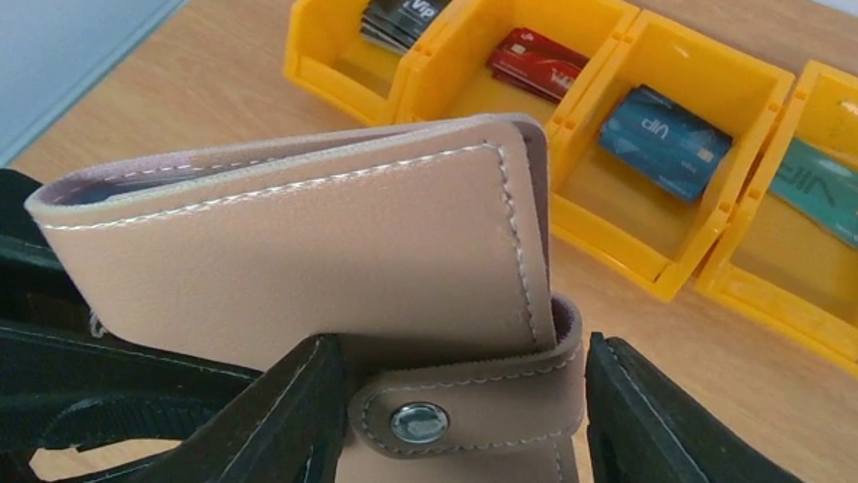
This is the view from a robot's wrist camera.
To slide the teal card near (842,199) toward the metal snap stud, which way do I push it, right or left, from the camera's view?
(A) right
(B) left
B
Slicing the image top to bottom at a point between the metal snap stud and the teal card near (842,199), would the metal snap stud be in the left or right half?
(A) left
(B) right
A
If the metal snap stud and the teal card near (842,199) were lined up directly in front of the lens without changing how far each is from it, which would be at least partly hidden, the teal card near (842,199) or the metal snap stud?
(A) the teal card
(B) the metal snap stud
A
